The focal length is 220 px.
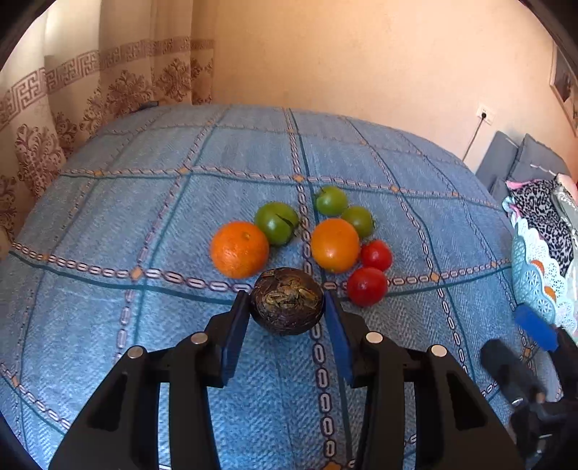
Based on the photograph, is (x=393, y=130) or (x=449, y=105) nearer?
(x=393, y=130)

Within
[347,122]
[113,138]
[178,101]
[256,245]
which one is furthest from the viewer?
[178,101]

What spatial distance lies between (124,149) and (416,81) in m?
1.21

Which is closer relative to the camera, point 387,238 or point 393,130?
point 387,238

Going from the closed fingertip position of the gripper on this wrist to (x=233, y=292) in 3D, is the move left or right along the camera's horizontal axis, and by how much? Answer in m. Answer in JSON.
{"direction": "left", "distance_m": 0.035}

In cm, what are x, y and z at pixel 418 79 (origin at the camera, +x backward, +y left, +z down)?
(-73.8, -65.8, -79.2)

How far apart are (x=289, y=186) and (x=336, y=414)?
0.673 ft

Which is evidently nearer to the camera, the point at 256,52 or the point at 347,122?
the point at 347,122

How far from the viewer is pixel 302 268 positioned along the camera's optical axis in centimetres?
16.5

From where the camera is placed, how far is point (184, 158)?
9.02 inches

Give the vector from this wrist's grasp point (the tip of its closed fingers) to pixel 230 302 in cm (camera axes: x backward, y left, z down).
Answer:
(-0.9, 3.7, 0.8)

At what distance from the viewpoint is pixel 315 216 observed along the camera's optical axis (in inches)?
8.07

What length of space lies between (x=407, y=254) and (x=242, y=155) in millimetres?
212

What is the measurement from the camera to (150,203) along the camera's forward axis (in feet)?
0.59

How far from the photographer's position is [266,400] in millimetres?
103

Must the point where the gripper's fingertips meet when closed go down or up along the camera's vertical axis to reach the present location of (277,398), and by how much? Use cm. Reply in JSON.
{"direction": "down", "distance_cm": 5.8}

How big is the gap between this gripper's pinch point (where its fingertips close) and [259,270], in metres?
0.03

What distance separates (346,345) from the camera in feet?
0.25

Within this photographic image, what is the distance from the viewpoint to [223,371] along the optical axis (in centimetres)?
6.7

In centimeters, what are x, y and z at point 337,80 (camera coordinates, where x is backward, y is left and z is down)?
(-81.2, -23.8, -72.9)

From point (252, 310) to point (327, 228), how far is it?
81mm

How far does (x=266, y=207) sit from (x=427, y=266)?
0.16 m

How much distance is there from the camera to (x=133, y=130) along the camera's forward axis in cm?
27.5

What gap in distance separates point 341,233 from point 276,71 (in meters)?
0.98

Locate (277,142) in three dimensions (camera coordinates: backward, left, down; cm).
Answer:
(-28.5, 1.2, -13.3)

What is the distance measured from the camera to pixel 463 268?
18.5 cm

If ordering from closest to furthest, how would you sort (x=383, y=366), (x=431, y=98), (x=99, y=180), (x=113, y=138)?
1. (x=383, y=366)
2. (x=99, y=180)
3. (x=113, y=138)
4. (x=431, y=98)
